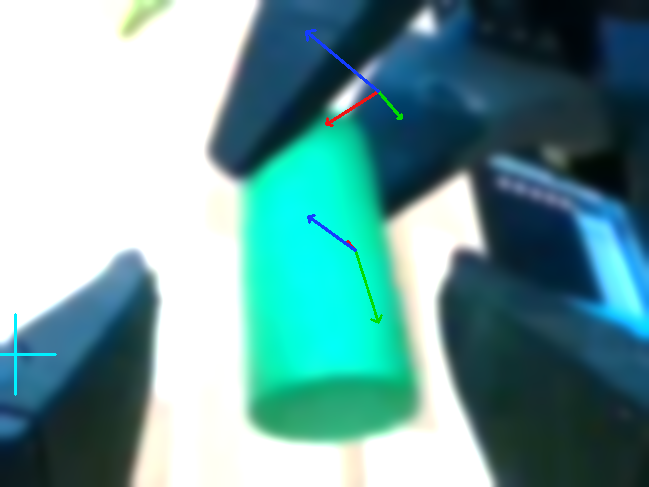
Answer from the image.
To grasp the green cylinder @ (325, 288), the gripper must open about 3 cm.
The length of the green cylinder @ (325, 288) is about 6 cm.
